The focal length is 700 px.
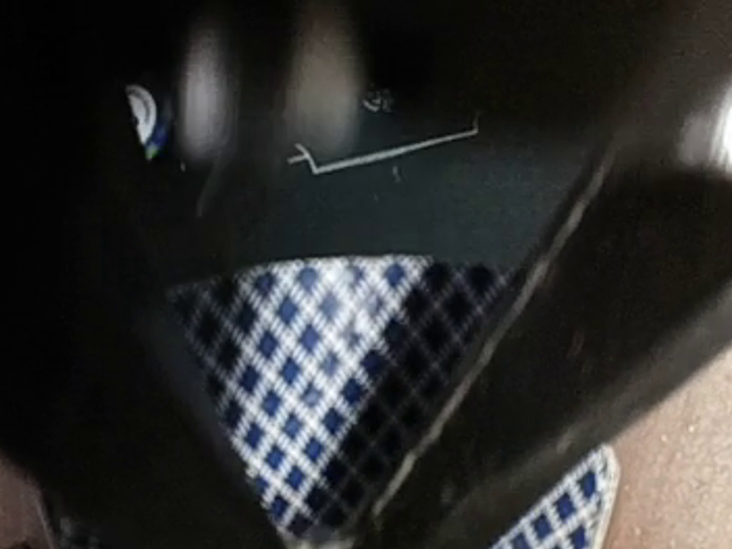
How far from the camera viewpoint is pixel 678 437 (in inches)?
8.80

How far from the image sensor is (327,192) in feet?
0.799

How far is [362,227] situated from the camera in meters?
0.242

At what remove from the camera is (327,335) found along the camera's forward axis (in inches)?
2.30

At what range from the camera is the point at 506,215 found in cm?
23.2

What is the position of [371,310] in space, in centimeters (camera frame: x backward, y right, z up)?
(-5.8, 0.0, -0.3)

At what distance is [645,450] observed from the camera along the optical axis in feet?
0.742

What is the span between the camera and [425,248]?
23.7cm

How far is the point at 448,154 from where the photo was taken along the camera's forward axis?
234 mm

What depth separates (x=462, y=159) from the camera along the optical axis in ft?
0.766
